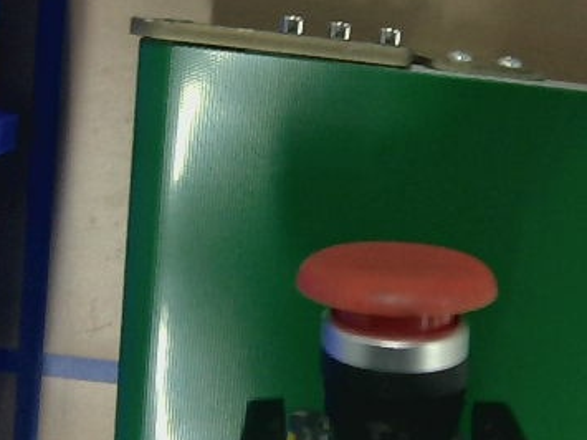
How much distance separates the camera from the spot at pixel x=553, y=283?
9.2 inches from the camera.
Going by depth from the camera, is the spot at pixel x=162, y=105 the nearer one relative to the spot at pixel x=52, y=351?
Yes
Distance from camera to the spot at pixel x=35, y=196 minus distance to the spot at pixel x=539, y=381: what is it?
Close to 2.6 inches.
